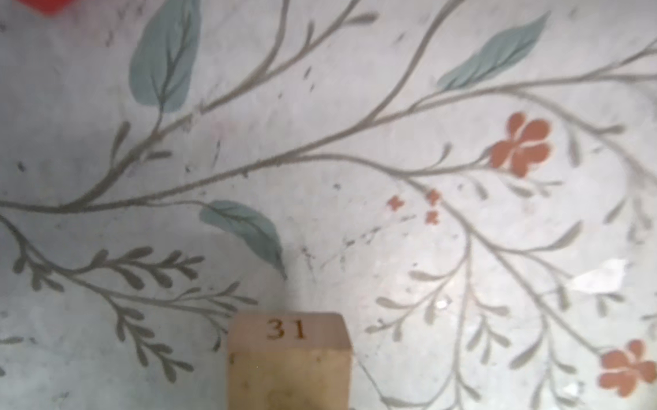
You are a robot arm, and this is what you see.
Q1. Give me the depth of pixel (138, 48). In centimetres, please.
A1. 8.6 centimetres

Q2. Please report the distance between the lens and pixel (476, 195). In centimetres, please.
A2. 10.6 centimetres

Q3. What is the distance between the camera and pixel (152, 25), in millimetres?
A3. 86 millimetres

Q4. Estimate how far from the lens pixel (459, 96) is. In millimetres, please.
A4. 101 millimetres

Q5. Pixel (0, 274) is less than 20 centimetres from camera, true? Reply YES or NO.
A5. YES

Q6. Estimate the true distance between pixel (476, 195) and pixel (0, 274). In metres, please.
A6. 0.123 metres

